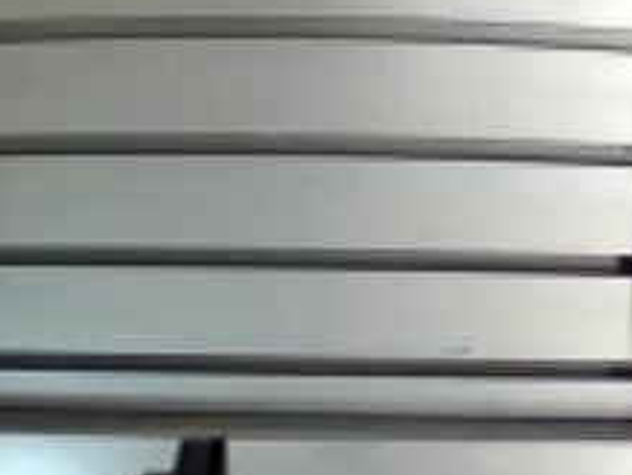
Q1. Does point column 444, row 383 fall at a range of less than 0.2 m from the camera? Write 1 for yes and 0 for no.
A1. 0

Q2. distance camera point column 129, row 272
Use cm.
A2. 48.6 cm

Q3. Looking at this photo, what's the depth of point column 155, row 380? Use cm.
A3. 50.1 cm

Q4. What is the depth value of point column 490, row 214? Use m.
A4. 0.478 m

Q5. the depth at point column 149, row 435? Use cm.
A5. 49.6 cm

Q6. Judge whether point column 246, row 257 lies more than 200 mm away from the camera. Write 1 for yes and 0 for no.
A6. 1

